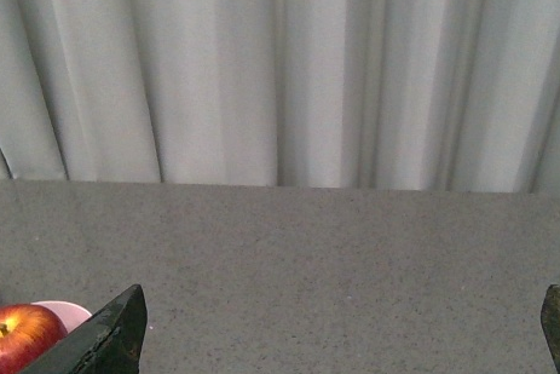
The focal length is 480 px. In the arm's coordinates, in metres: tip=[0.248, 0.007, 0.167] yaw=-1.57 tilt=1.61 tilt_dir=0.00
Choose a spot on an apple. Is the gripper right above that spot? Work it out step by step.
Apple: at (9, 337)
Where the gripper would land: below the picture
Gap right in the picture ≈ -0.223 m
Gap up in the picture ≈ 0.181 m
Picture right, in the arm's axes = (cos(yaw), sin(yaw)) = (cos(-1.57), sin(-1.57)) = (0.001, -1.000)
Picture up, in the arm's axes = (-sin(yaw), cos(yaw)) = (1.000, 0.001)
Move = gap right · picture right + gap up · picture up = -0.223 · (0.001, -1.000) + 0.181 · (1.000, 0.001) = (0.181, 0.223) m
Target = tip + move = (0.248, 0.007) + (0.181, 0.223) = (0.429, 0.230) m
Distance to move = √(0.181² + 0.223²) = 0.287 m
Lined up (within 0.02 m)? 0.287 ≥ 0.02, so no
